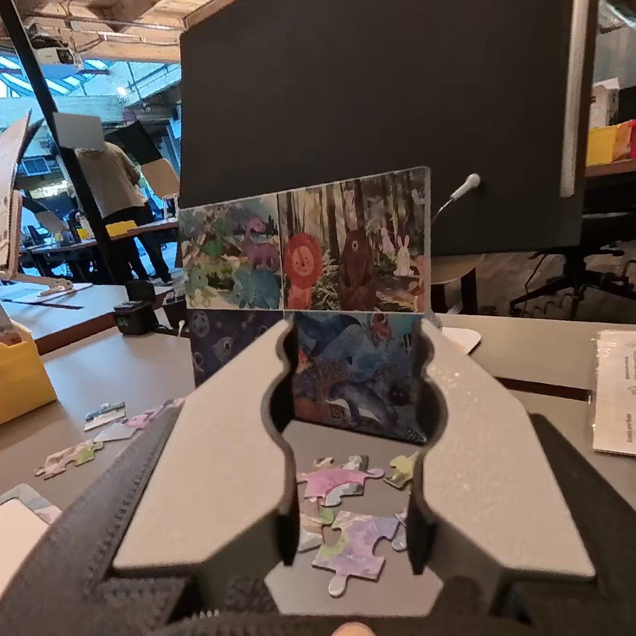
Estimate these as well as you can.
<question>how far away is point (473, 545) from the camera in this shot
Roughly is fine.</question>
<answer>6 centimeters</answer>
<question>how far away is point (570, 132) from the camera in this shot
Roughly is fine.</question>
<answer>29 centimeters</answer>
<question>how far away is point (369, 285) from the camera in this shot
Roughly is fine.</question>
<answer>36 centimeters</answer>
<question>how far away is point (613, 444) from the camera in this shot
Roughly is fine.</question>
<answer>28 centimeters</answer>
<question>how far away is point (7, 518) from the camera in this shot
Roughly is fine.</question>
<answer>39 centimeters</answer>
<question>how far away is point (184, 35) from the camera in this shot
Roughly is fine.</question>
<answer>57 centimeters</answer>
